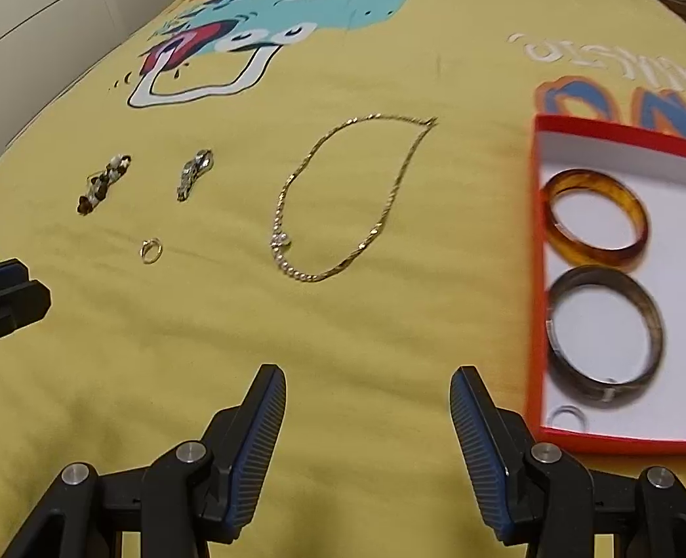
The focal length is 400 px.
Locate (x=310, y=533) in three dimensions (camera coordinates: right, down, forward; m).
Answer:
(-0.016, 0.110, 0.151)

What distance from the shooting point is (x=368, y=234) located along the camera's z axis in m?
0.24

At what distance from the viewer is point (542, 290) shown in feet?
0.55

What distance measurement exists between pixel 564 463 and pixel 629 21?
0.71 m

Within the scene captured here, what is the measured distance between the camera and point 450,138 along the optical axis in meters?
0.28

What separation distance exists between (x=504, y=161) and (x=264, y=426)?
23.6 cm

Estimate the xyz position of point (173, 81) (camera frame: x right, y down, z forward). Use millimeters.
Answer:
(-236, -268, 473)

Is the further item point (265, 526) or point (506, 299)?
point (506, 299)

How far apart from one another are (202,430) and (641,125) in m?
0.39

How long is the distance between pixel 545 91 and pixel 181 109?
38.0cm

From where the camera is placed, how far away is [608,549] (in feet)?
0.39

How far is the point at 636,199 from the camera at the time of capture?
0.20 m

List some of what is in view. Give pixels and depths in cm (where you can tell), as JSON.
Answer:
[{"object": "yellow bedspread", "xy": [359, 347], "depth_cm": 20.2}, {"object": "red box", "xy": [678, 437]}]

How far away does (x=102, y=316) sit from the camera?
256 mm

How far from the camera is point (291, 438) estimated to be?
7.09 inches

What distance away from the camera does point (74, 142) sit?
1.500 feet

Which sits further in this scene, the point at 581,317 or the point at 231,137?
the point at 231,137
